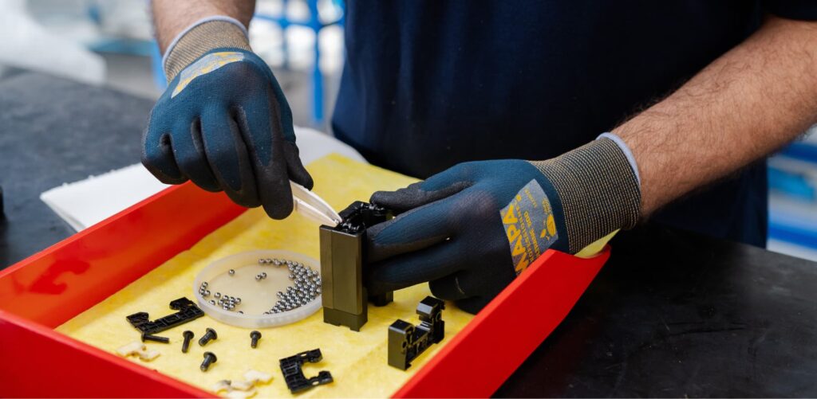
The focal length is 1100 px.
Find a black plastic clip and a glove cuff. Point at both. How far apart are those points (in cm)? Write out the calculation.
Black plastic clip: pixel (168, 320), depth: about 77.3 cm
Glove cuff: pixel (594, 190), depth: about 81.4 cm
Gap across the image: about 32.0 cm
Depth gap = 81.4 - 77.3 = 4.1 cm
Distance = sqrt(gap across the image^2 + depth gap^2) = sqrt(32.0^2 + 4.1^2) = 32.3 cm
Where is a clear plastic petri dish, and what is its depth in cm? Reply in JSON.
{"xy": [258, 289], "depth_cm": 83.1}
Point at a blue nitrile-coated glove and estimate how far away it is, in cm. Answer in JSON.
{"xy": [498, 221], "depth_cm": 76.2}
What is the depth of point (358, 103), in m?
1.097
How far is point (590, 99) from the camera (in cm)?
97.9
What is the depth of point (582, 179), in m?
0.810
